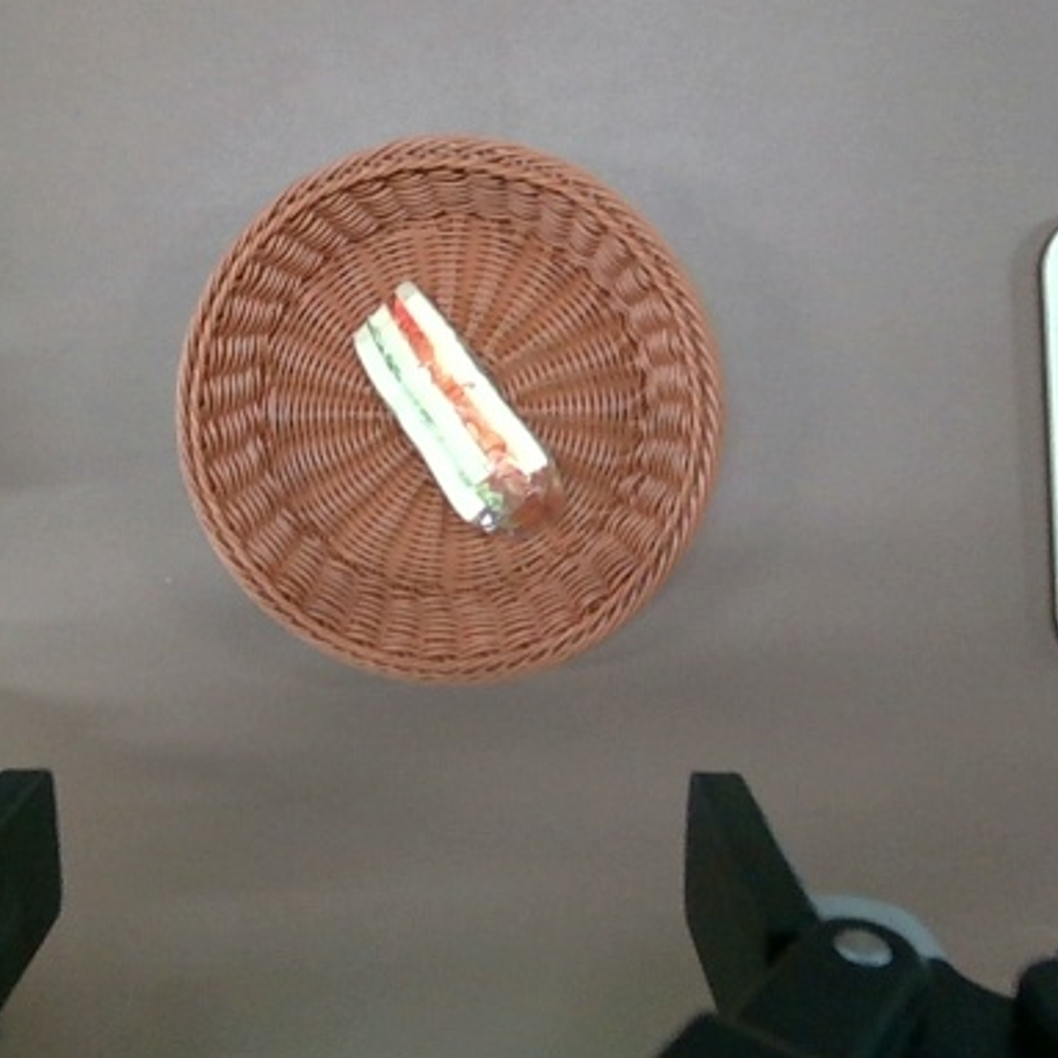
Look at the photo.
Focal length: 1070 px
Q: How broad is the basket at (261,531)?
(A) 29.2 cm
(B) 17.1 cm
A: (A)
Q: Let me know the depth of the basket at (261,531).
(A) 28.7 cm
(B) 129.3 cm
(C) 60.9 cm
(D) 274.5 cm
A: (C)
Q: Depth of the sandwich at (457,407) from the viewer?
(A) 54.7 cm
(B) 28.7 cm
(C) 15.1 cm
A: (A)
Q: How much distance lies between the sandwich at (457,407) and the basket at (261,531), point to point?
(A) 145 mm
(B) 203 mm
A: (A)
